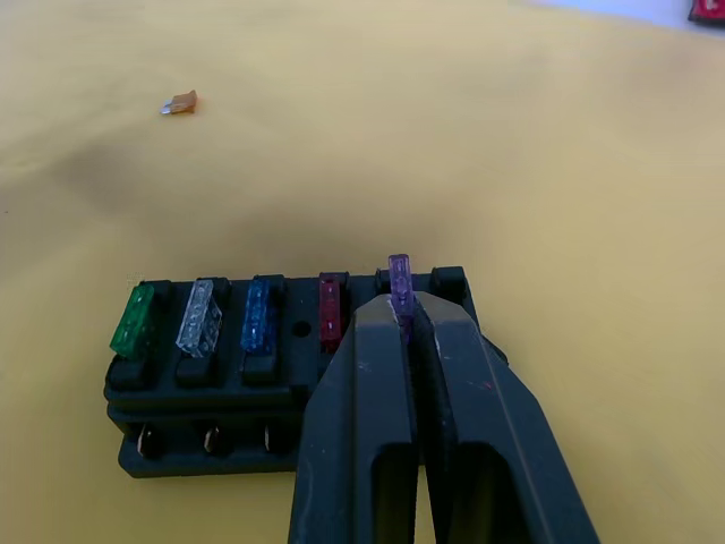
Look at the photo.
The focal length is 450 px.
From the lens, the surface at (164,278) is about 16.9 cm away.
Relative to the camera, the surface at (110,111) sits at a depth of 24.9 cm.
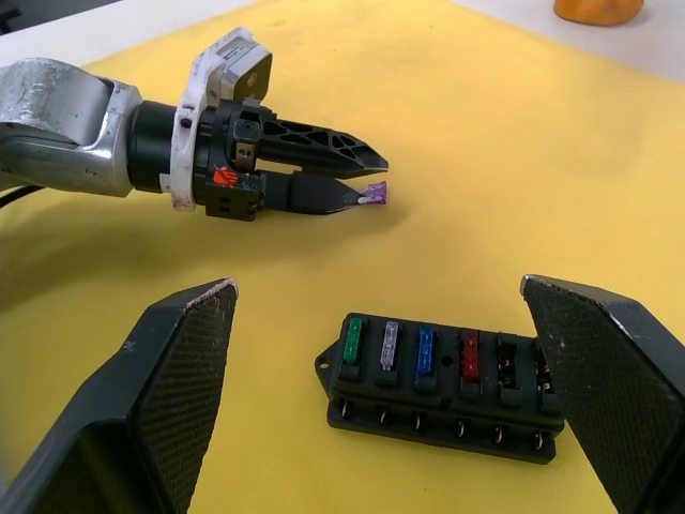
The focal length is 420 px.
From the lens, the black fuse box seen at (444,386) is about 17.0 cm away.
Relative to the camera, the surface at (194,273) sits at a depth of 23.5 cm.
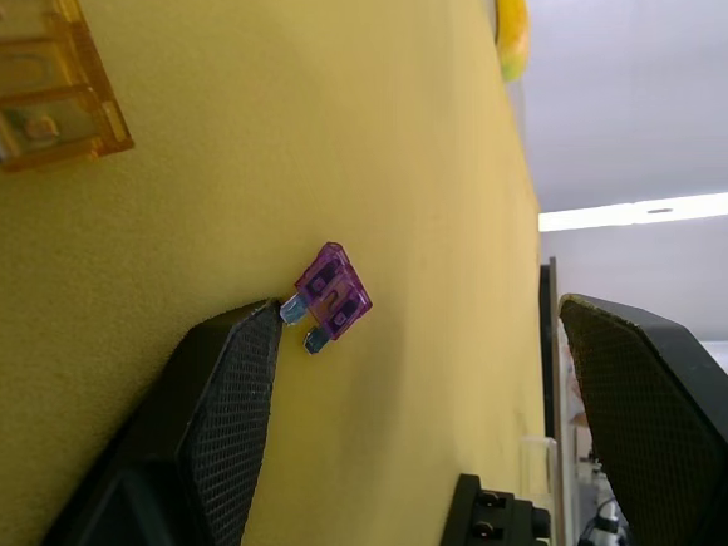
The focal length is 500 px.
From the lens, the surface at (186,124) is about 7.8 cm away.
Relative to the camera, the tiny purple plastic fuse seen at (334,298) sits at a depth of 10.6 cm.
